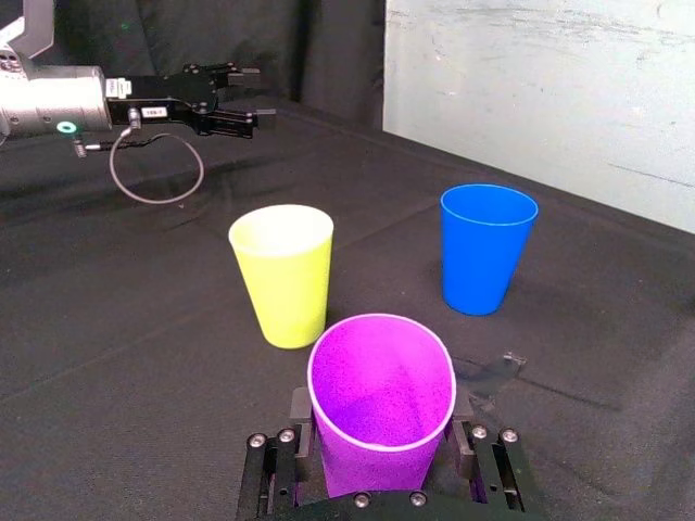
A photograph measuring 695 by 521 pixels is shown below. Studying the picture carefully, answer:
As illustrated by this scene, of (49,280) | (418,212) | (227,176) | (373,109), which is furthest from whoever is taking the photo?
(373,109)

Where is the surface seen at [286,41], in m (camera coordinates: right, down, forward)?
(-0.130, -0.449, 0.845)

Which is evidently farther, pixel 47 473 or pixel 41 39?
pixel 41 39

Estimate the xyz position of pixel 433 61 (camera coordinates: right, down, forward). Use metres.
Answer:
(0.171, -0.430, 0.886)

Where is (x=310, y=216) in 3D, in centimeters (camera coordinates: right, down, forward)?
(-2.7, -3.4, 28.3)

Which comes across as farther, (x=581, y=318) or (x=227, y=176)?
(x=227, y=176)

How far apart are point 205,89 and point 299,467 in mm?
374

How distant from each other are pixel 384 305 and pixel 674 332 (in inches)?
8.09

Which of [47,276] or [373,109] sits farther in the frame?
[373,109]

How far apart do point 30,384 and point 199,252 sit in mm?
166

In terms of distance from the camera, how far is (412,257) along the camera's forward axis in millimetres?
384

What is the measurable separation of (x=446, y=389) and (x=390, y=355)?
2.9cm

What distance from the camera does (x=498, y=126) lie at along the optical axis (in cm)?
82.0

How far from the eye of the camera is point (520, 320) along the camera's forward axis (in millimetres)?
312

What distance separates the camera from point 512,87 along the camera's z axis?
0.769 meters

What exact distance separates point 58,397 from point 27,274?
0.169 metres

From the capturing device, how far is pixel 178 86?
1.320 feet

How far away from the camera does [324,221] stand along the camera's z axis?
0.894 ft

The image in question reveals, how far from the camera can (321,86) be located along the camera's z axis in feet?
3.041

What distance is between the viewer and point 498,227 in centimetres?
26.3

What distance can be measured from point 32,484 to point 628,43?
807 mm

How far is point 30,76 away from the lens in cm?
34.7

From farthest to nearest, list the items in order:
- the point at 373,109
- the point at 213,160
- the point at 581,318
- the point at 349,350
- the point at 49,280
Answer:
1. the point at 373,109
2. the point at 213,160
3. the point at 49,280
4. the point at 581,318
5. the point at 349,350
